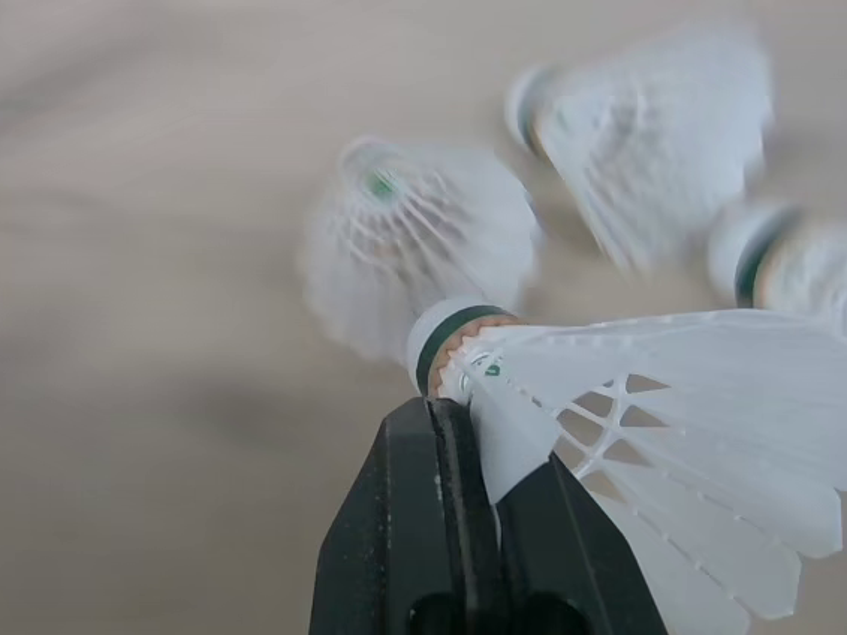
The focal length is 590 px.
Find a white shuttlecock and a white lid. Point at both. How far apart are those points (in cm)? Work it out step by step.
White shuttlecock: at (419, 225), depth ≈ 18.4 cm
White lid: at (745, 223), depth ≈ 17.2 cm
Gap across the image ≈ 9.6 cm
Depth gap = 18.4 − 17.2 = 1.2 cm
Total distance = √(gap across the image² + depth gap²) = √(9.6² + 1.2²) = 9.7 cm
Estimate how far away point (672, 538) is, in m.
0.104
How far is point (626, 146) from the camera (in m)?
0.192
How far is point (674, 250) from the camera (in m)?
0.190
